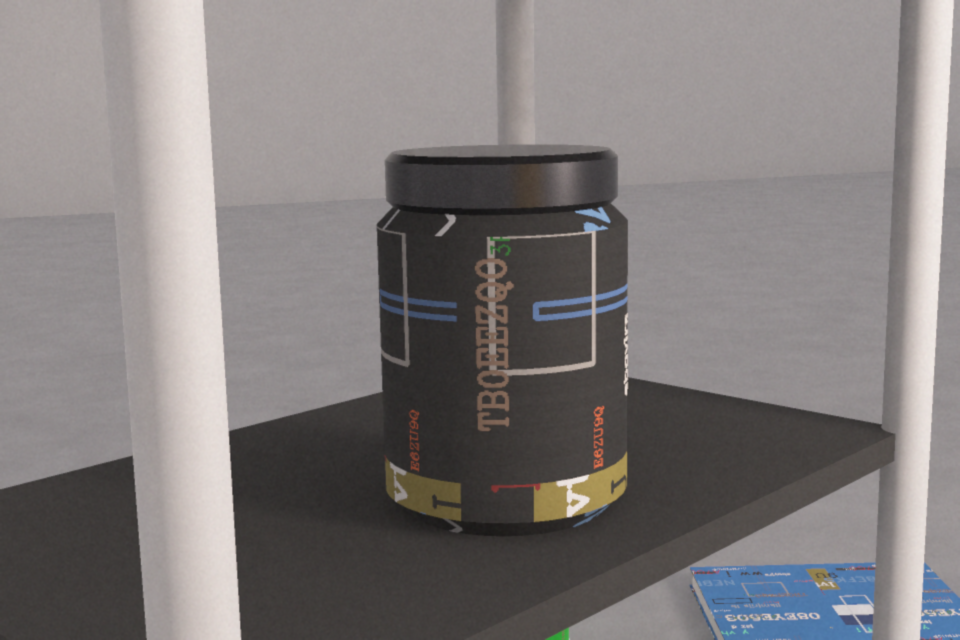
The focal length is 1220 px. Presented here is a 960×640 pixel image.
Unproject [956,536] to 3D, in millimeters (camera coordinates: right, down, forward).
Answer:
(318, 145, 816)

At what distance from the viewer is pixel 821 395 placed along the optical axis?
1185 millimetres

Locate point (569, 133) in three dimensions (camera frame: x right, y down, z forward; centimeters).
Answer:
(25.8, -53.8, 352.8)

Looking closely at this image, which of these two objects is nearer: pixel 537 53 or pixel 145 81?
pixel 145 81

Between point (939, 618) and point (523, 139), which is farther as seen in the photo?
point (939, 618)

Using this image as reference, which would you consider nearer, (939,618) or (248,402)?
(939,618)

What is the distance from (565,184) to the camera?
0.32m

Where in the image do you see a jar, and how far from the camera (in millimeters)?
[504,336], 315 millimeters

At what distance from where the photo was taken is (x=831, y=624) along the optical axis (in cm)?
66.1

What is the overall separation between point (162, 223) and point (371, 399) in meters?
0.29

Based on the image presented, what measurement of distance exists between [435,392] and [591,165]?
72mm

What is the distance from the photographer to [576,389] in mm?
324

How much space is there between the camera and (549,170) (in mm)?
312

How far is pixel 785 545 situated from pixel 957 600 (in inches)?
5.37

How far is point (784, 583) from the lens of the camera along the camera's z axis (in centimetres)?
71.5

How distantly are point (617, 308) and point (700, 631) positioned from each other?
40.2 centimetres

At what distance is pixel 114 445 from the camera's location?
3.485 feet

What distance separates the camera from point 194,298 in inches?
7.89
